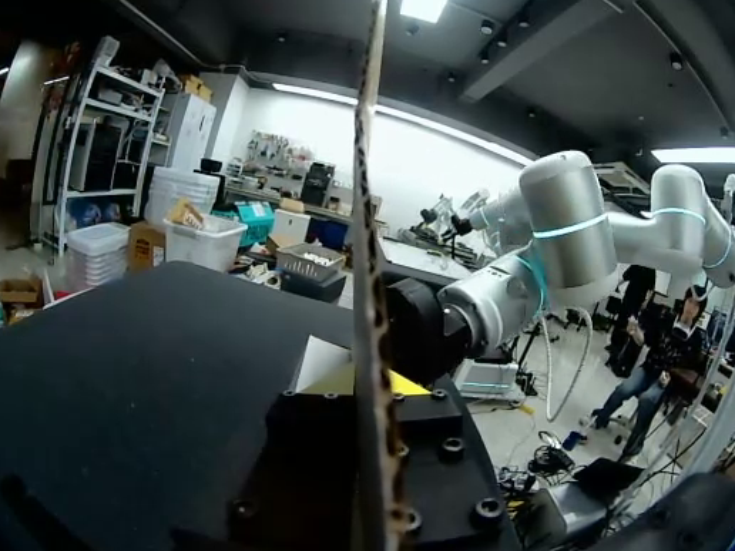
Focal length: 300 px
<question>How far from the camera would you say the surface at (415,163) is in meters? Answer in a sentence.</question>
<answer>That's 4.80 m.</answer>
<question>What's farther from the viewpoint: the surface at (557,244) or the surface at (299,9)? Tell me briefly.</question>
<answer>The surface at (299,9), I'd say.</answer>
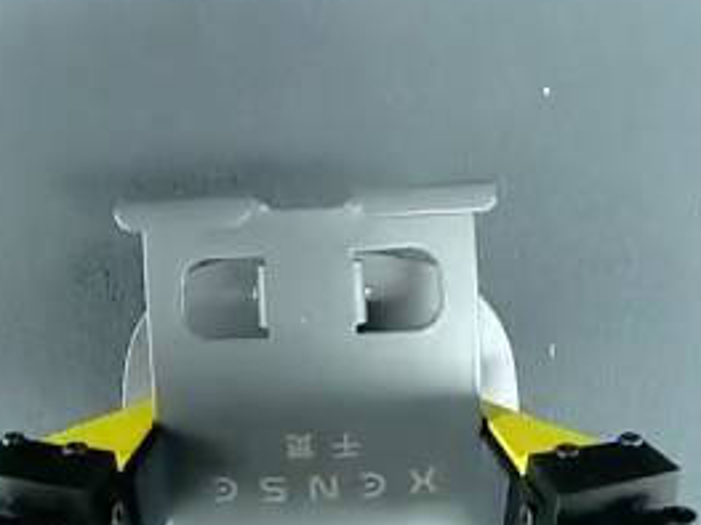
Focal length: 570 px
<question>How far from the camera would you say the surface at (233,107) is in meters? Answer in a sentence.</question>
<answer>That's 0.14 m.</answer>
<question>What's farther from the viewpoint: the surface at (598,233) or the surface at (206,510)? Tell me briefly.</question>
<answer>The surface at (598,233), I'd say.</answer>
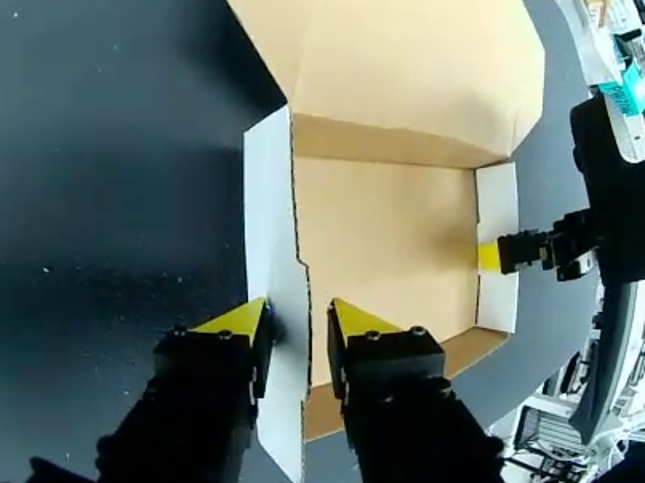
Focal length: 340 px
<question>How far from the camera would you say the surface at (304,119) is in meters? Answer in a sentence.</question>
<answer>That's 0.13 m.</answer>
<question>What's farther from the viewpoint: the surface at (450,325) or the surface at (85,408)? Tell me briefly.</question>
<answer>The surface at (450,325), I'd say.</answer>
